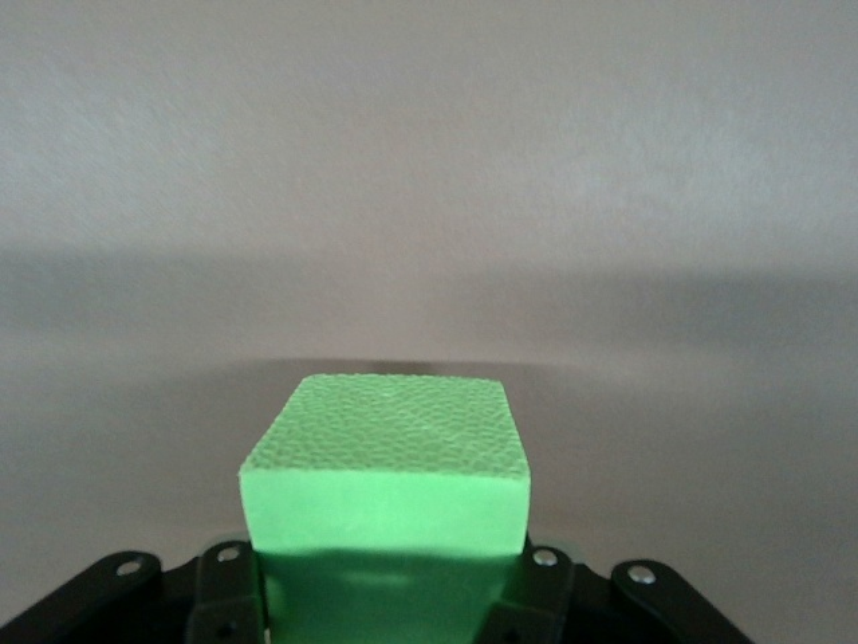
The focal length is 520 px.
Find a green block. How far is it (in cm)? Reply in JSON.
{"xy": [385, 483], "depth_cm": 10.4}
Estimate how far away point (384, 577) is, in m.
0.11
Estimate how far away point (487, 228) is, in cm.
20.0
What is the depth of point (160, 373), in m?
0.20
